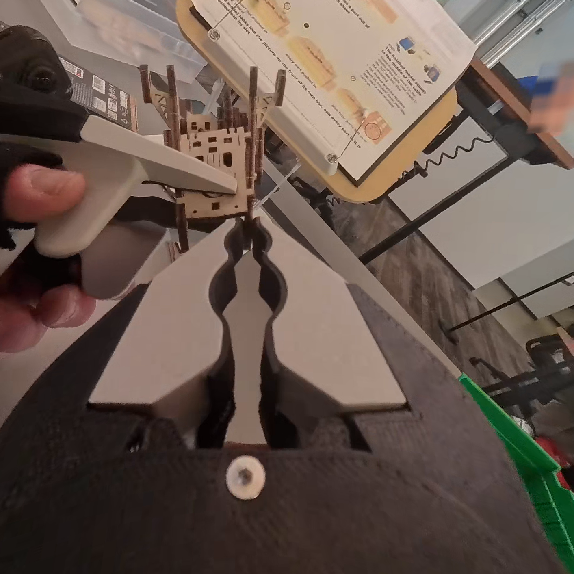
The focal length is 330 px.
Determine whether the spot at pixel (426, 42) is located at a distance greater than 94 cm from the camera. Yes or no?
No.
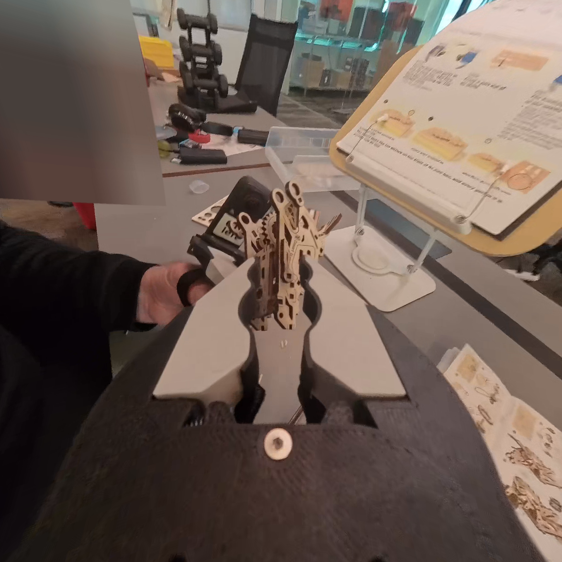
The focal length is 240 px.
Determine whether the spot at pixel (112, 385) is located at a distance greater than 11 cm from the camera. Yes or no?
No.
